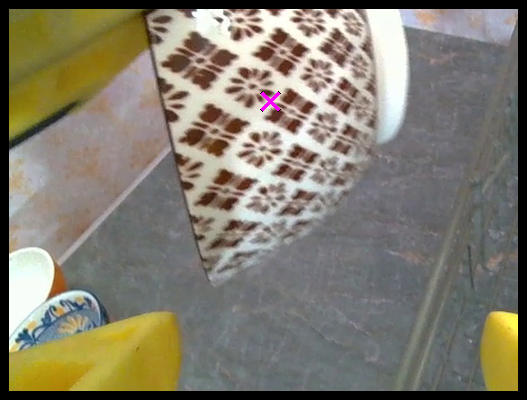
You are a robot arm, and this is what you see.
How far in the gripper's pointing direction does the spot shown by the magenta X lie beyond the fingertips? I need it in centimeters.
The forward distance from the fingertips along the tool axis to the spot shown by the magenta X is 1.4 centimeters.

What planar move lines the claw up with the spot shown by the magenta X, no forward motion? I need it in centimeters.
To line the gripper up with the spot shown by the magenta X, it should move 1.2 centimeters left and 4.6 centimeters up.

